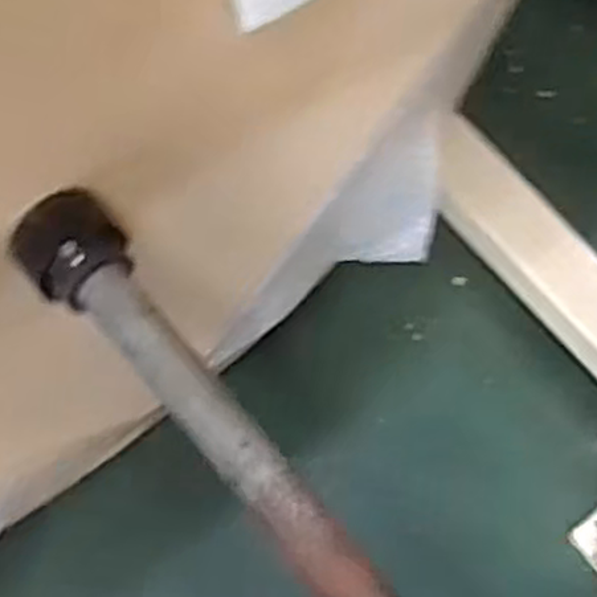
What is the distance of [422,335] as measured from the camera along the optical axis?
1.650 meters

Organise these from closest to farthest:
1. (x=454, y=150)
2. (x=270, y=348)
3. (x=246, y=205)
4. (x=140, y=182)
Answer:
(x=140, y=182) < (x=246, y=205) < (x=454, y=150) < (x=270, y=348)

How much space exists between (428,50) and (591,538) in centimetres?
82.3

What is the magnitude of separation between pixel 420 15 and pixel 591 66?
41.34 inches

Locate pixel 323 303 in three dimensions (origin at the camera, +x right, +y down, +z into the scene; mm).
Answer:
(45, 12, 1711)

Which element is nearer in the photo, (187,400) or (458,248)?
(187,400)

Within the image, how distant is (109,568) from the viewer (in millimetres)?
1500

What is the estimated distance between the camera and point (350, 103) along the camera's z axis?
1.218 metres

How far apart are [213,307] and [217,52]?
1.330 feet

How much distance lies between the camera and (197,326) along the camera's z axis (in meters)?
1.310

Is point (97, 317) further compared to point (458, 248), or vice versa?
point (458, 248)

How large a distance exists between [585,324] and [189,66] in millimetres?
879

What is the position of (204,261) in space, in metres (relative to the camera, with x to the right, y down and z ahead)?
(-0.125, -0.047, 1.238)

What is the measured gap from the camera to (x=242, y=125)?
3.634ft

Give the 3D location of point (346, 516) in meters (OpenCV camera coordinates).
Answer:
(0.087, 0.403, 1.689)

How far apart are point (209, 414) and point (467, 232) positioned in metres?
0.903

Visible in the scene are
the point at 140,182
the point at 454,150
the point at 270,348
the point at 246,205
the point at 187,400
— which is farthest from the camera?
the point at 270,348

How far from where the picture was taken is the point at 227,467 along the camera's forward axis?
0.847m

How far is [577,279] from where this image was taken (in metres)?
1.607

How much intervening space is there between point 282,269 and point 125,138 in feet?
1.462

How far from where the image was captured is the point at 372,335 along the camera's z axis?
1.687m

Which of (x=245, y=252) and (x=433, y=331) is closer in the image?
(x=245, y=252)

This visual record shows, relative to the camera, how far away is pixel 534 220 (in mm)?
1627
